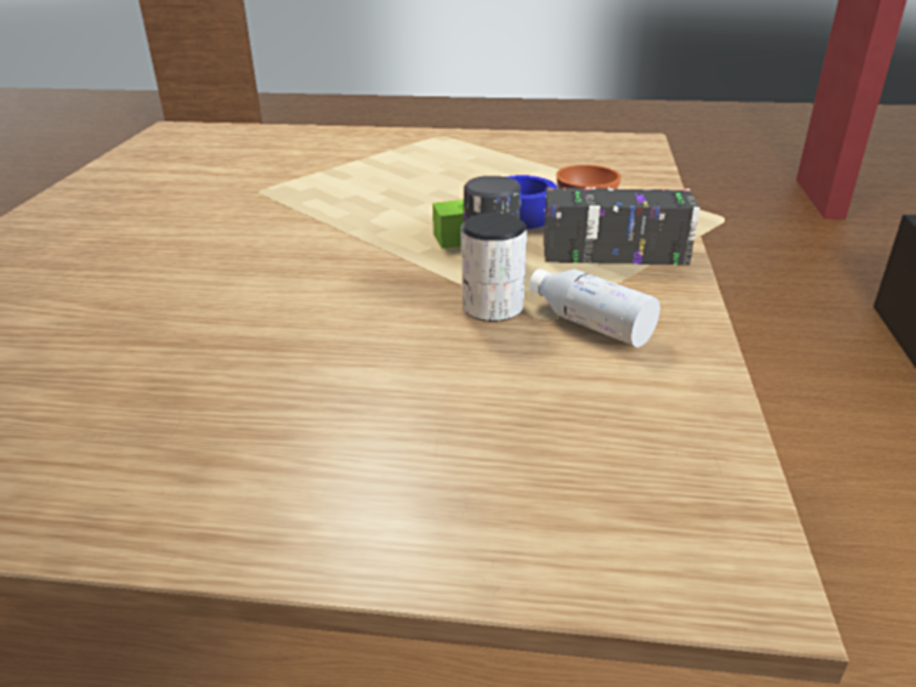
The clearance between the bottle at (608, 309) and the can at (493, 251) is 0.7 cm.
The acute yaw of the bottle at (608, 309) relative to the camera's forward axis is 47 degrees.
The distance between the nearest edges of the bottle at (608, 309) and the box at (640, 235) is 9.8 cm.
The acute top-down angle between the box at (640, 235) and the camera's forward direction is 86 degrees.
